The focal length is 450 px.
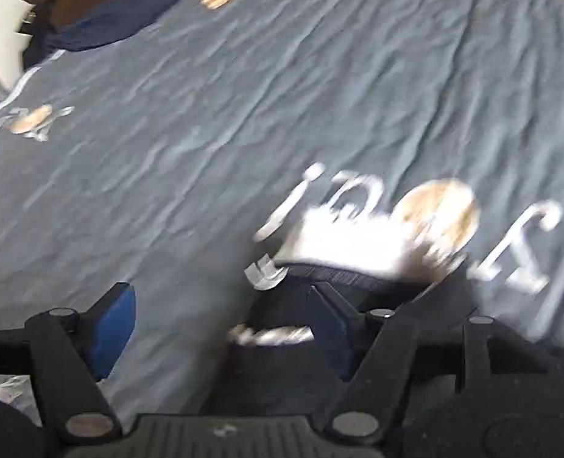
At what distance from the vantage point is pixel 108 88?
0.474 meters

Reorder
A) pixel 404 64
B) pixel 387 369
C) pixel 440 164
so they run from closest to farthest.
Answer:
pixel 387 369
pixel 440 164
pixel 404 64

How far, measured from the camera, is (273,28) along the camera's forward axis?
45.7cm

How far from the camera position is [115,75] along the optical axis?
48.9cm

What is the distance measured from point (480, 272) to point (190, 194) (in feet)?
0.702

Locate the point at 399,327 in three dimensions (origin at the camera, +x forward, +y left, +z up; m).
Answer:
(0.096, -0.026, -0.022)

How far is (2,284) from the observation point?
33.7cm

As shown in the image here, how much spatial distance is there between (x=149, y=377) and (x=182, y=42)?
0.389 meters

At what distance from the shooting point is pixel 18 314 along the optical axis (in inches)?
12.34

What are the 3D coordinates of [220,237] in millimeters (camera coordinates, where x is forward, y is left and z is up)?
(311, 42, -6)

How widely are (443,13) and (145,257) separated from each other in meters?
0.360

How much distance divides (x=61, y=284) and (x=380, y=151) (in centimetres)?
25.9

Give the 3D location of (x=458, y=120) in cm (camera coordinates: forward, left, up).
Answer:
(31.7, -13.3, 7.8)

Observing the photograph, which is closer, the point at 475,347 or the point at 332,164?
the point at 475,347

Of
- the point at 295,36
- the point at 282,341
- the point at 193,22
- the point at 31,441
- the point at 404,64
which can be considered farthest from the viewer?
the point at 193,22

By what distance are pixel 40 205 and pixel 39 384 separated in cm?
36.9

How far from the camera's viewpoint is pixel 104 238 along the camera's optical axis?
1.113 ft

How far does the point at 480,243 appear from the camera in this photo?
10.15 inches

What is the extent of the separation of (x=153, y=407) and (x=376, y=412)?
8.37 inches

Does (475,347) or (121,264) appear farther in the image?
(121,264)

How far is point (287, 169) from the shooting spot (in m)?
0.332

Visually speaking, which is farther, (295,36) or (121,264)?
(295,36)

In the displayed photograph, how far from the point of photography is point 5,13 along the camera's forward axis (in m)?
1.598
